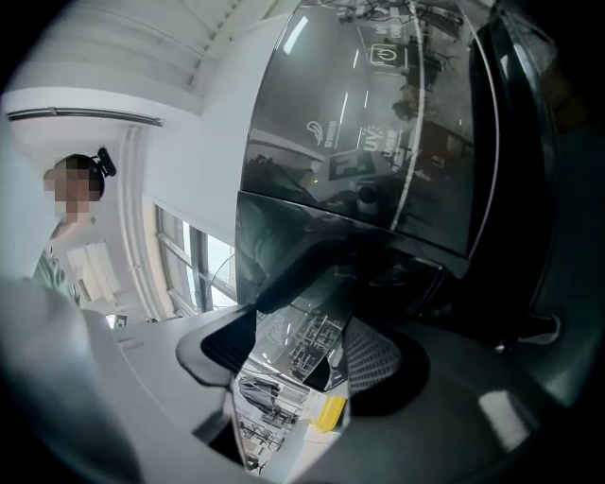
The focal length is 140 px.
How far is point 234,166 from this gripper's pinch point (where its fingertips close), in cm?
115.2

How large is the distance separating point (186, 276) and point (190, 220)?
1.590 m

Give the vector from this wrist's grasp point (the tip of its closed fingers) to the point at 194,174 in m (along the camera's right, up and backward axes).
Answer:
(-1.029, 0.670, -1.053)

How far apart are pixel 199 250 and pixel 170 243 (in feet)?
4.280

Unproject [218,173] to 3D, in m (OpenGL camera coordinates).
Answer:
(-0.669, 0.528, -1.043)

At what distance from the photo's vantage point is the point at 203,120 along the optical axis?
0.988 metres

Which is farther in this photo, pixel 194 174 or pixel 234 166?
pixel 194 174

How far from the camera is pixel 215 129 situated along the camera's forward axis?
96.3cm

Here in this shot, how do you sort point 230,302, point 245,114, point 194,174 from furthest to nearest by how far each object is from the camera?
point 230,302 > point 194,174 > point 245,114

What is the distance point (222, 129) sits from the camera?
93.7 cm

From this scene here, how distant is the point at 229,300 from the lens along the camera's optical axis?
6.060 ft

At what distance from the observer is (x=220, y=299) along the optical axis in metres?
1.938

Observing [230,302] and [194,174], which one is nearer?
[194,174]

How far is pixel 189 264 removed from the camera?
77.62 inches

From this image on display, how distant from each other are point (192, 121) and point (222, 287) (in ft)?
6.722

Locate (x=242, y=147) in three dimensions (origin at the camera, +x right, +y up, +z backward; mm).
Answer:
(-418, 655, -914)

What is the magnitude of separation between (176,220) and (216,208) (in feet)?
5.163

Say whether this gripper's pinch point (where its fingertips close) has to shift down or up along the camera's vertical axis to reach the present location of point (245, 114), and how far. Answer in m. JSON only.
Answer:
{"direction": "up", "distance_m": 0.972}

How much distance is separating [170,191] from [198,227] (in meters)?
0.754

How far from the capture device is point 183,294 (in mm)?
2588

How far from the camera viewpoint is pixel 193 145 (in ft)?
3.585

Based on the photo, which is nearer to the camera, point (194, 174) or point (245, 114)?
point (245, 114)

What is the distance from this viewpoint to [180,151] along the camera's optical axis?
1.194 meters

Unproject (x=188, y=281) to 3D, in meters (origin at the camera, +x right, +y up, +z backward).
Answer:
(-2.059, -0.826, -2.211)

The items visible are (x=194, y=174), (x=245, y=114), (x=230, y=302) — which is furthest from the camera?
(x=230, y=302)

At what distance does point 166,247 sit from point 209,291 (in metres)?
1.431
